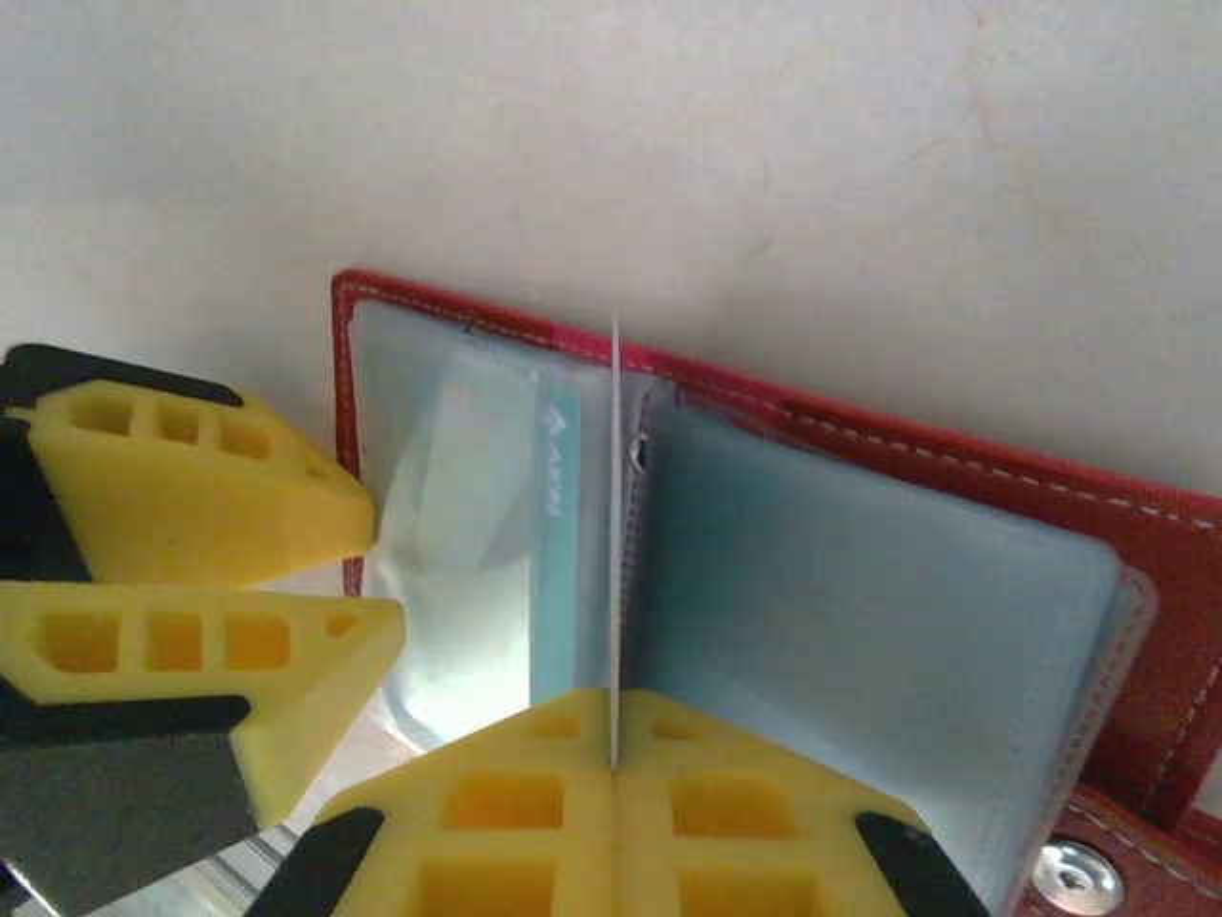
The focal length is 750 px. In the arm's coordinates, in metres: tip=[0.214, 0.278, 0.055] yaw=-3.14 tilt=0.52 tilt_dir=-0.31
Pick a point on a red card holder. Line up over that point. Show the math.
Red card holder: pixel (1156, 746)
Where the gripper would land: (704, 625)
Gap right in the image ≈ 0.060 m
Gap up in the image ≈ -0.005 m
Image right, in the arm's axes = (cos(yaw), sin(yaw)) = (cos(-3.14), sin(-3.14)) = (-1.000, -0.002)
Image up, in the arm's axes = (-sin(yaw), cos(yaw)) = (0.002, -1.000)
Move = gap right · image right + gap up · image up = 0.060 · (-1.000, -0.002) + (-0.005) · (0.002, -1.000) = (-0.060, 0.005) m
New position = tip + move = (0.214, 0.278) + (-0.060, 0.005) = (0.154, 0.283) m
Distance to move = √((-0.060)² + 0.005²) = 0.060 m
Lined up before moving (within 0.02 m)? 0.060 ≥ 0.02, so no
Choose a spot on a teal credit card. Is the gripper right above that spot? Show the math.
Teal credit card: pixel (554, 610)
Where the gripper would land: (704, 625)
Gap right in the image ≈ -0.026 m
Gap up in the image ≈ -0.003 m
Image right, in the arm's axes = (cos(yaw), sin(yaw)) = (cos(-3.14), sin(-3.14)) = (-1.000, -0.002)
Image up, in the arm's axes = (-sin(yaw), cos(yaw)) = (0.002, -1.000)
Move = gap right · image right + gap up · image up = -0.026 · (-1.000, -0.002) + (-0.003) · (0.002, -1.000) = (0.026, 0.003) m
New position = tip + move = (0.214, 0.278) + (0.026, 0.003) = (0.240, 0.281) m
Distance to move = √(0.026² + 0.003²) = 0.026 m
Lined up (within 0.02 m)? 0.026 ≥ 0.02, so no
